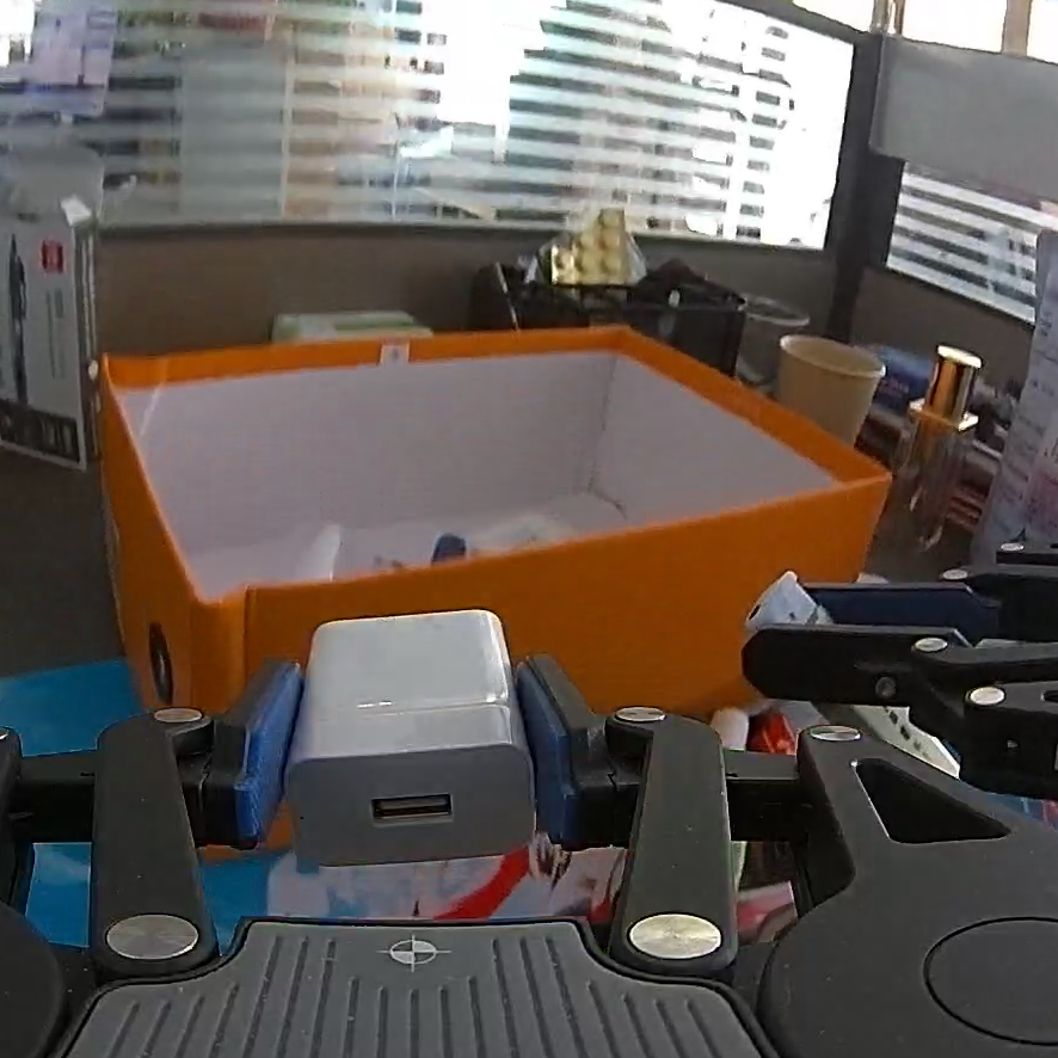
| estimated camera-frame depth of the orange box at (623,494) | 50.4 centimeters |
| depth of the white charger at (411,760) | 11.2 centimeters |
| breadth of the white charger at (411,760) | 3.1 centimeters |
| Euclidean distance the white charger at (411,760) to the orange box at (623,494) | 41.0 centimeters |
